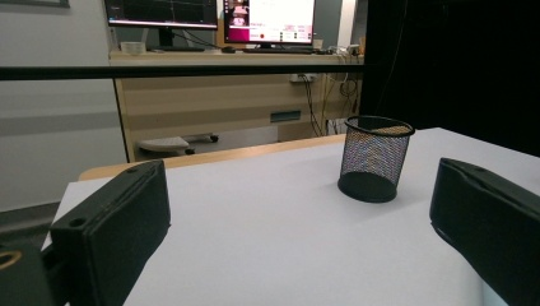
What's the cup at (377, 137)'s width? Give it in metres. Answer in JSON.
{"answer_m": 0.074}
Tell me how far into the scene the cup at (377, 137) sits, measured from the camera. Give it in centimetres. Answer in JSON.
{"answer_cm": 33.6}
